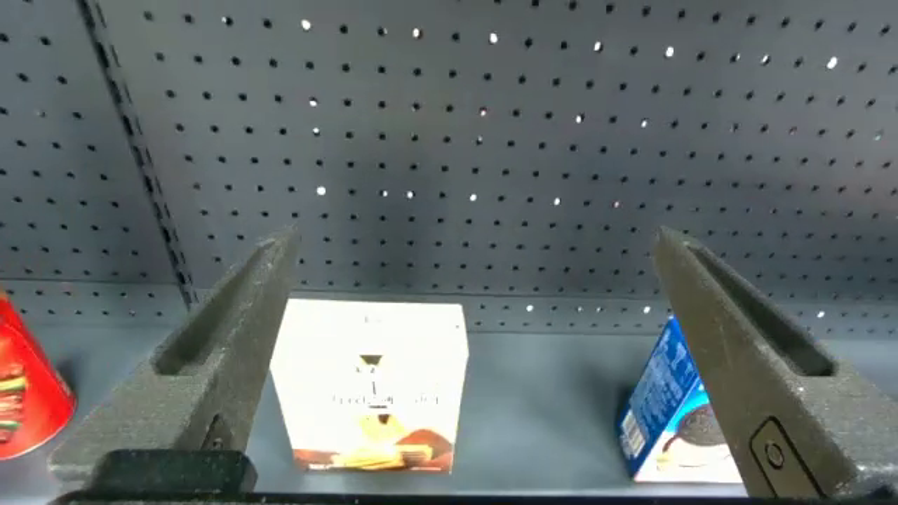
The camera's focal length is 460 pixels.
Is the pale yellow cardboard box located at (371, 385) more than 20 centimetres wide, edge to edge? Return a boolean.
false
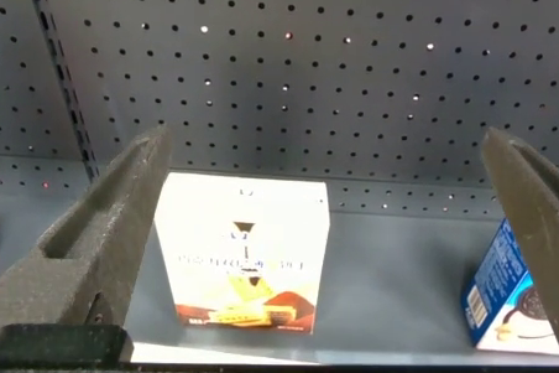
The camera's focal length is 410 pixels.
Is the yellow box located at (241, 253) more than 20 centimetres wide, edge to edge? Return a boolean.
false
